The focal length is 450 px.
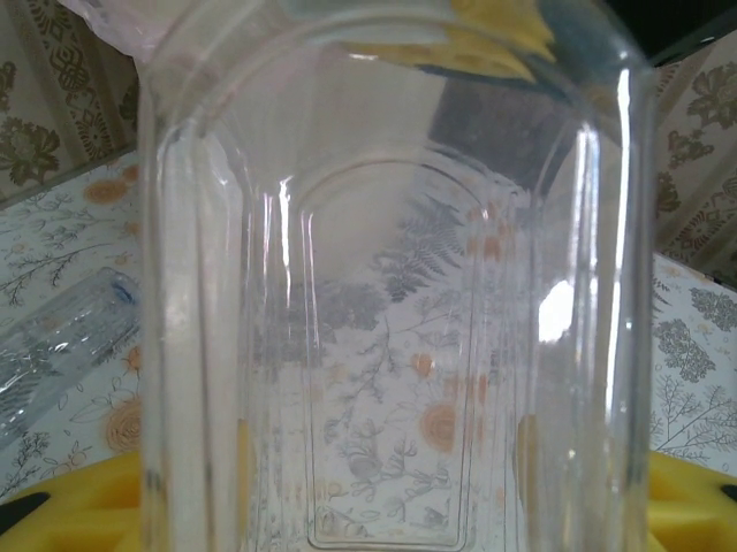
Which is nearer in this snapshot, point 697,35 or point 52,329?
point 697,35

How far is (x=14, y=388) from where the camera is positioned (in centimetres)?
31.5

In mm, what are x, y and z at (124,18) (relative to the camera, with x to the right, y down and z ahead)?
(-138, -144, 248)

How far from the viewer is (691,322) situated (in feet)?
1.486

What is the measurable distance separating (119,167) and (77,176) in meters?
0.042

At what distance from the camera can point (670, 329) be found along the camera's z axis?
442 mm

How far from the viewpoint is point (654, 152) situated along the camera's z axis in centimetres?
50.5

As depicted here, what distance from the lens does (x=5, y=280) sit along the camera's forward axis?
1.222 ft

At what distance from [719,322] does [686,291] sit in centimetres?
4.3

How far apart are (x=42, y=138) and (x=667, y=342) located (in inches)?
25.92

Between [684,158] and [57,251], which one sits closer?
[57,251]

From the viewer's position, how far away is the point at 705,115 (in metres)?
0.477

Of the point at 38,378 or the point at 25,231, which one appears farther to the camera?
the point at 25,231

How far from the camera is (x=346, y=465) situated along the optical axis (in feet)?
1.024

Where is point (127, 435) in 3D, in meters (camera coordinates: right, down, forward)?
(-0.168, 0.109, 0.304)

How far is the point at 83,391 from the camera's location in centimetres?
32.0

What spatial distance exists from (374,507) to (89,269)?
313mm

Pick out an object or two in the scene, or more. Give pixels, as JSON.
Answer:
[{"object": "clear plastic bottle", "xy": [392, 299]}]
